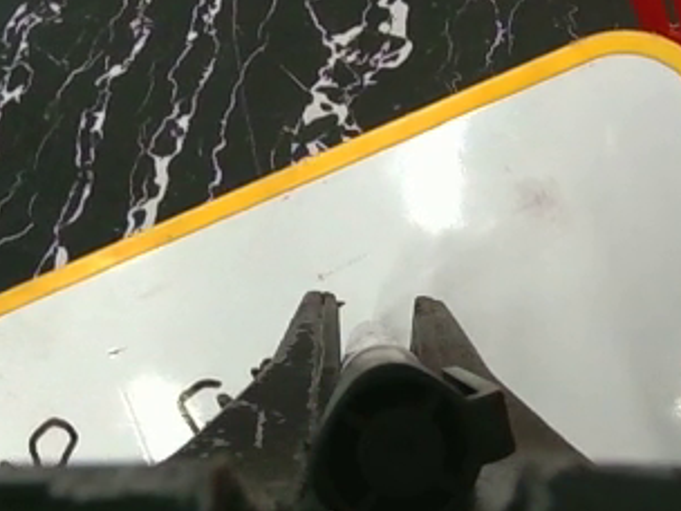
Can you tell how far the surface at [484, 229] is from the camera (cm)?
22.3
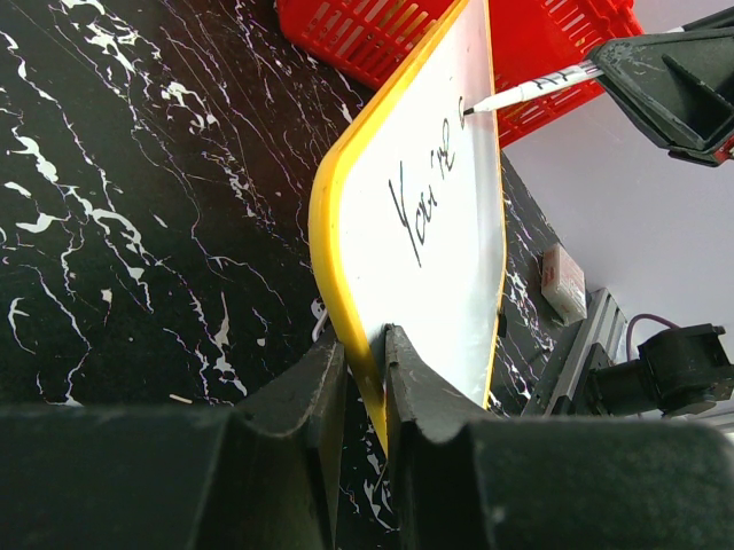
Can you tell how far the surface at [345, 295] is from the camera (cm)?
11.7
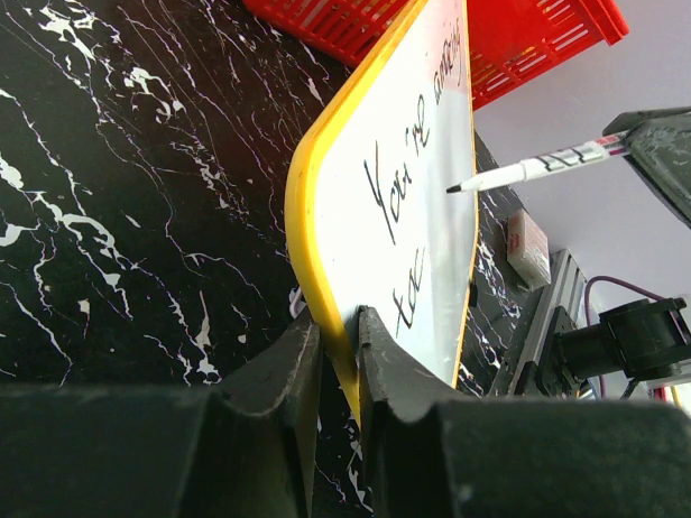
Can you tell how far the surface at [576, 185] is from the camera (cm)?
75.4
